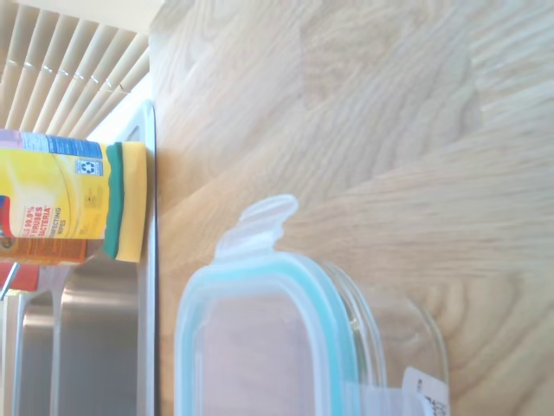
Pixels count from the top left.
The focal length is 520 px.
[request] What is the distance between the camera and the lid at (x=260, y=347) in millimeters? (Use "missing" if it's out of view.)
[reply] 288 mm
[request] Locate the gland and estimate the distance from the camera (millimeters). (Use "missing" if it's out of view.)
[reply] missing
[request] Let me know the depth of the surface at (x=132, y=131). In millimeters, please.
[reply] 520 mm
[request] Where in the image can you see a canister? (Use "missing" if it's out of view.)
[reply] (x=52, y=199)
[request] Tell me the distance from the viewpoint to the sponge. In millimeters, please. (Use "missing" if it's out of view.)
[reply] 447 mm
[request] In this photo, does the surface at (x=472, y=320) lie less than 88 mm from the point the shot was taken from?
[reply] No
